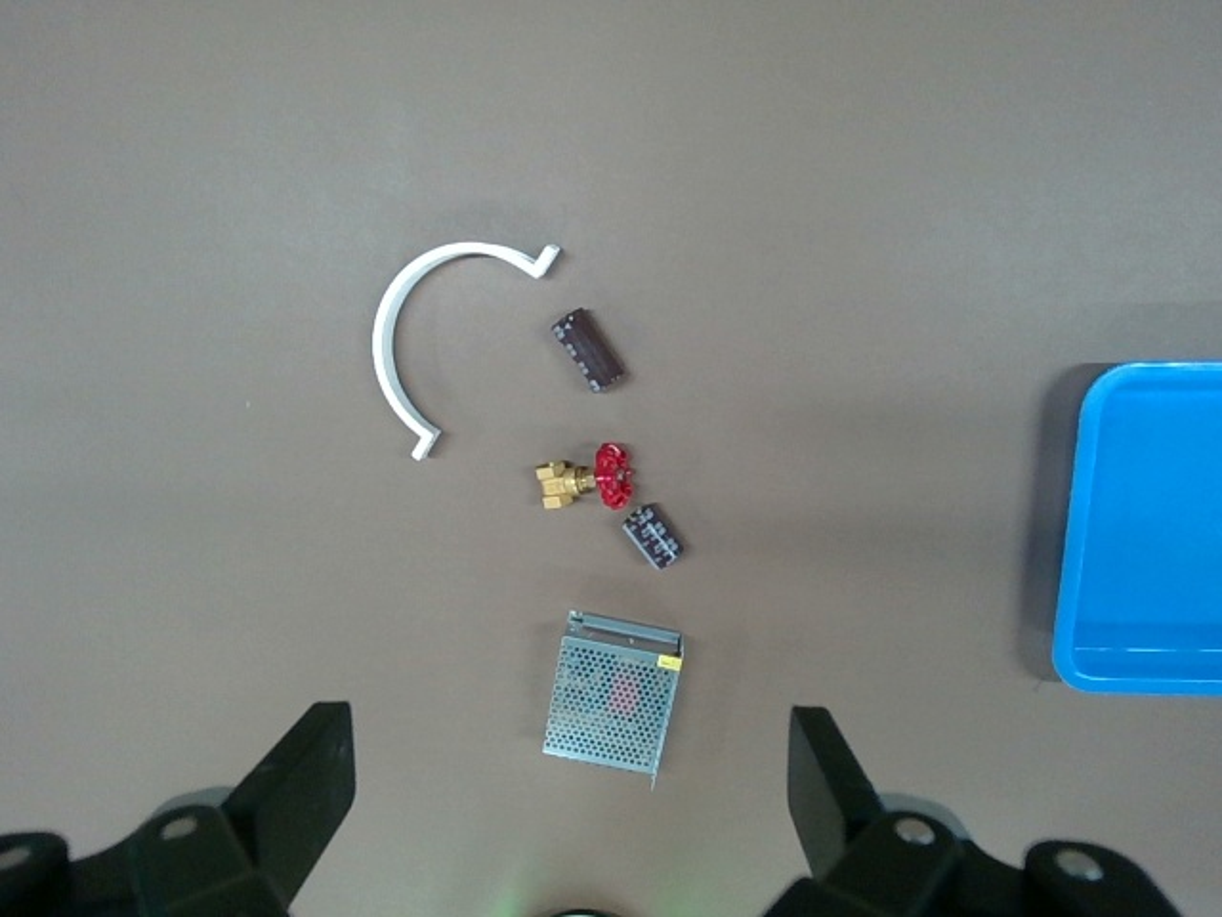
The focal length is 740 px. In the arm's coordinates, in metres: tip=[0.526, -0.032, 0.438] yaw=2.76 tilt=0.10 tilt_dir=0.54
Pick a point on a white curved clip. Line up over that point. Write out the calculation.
White curved clip: pixel (531, 266)
Where the gripper would land: (636, 452)
Offset right in the image ≈ -0.076 m
Offset up in the image ≈ 0.146 m
Image right, in the arm's axes = (cos(yaw), sin(yaw)) = (cos(2.76), sin(2.76)) = (-0.928, 0.372)
Image up, in the arm's axes = (-sin(yaw), cos(yaw)) = (-0.372, -0.928)
Move = offset right × image right + offset up × image up = -0.076 × (-0.928, 0.372) + 0.146 × (-0.372, -0.928) = (0.016, -0.164) m
New position = tip + move = (0.526, -0.032) + (0.016, -0.164) = (0.542, -0.196) m
Length of the move = √(0.016² + (-0.164)²) = 0.165 m
Lined up already (within 0.02 m)? 0.165 ≥ 0.02, so no
